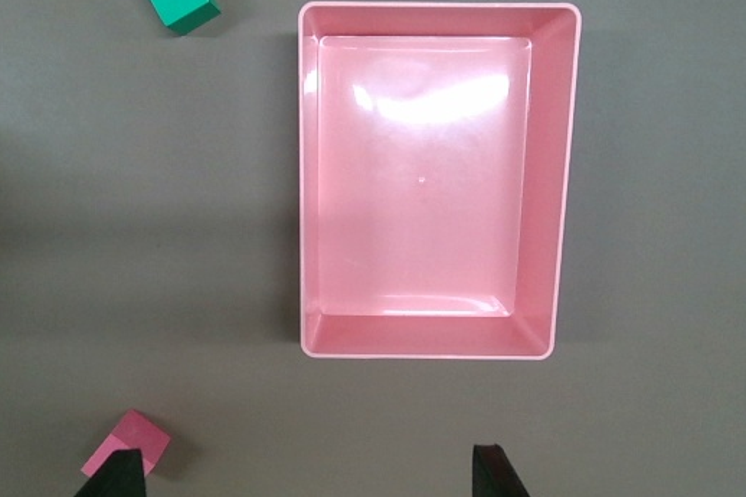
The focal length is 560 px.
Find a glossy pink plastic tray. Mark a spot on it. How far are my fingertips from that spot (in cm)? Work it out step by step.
Where the fingertips would meet: at (309, 454), depth ~ 16.4 cm
Glossy pink plastic tray: at (437, 105), depth ~ 58.0 cm
Ahead = object depth - fingertip depth = 58.0 - 16.4 = 41.6 cm
Right of the fingertips ~ 10.6 cm
Down from the fingertips ~ -21.1 cm
Total distance = sqrt(ahead**2 + right**2 + down**2) = sqrt(41.6**2 + 10.6**2 + (-21.1)**2) = 47.8 cm
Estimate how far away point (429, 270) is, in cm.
61.8
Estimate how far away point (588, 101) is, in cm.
57.6
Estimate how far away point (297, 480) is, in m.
0.68
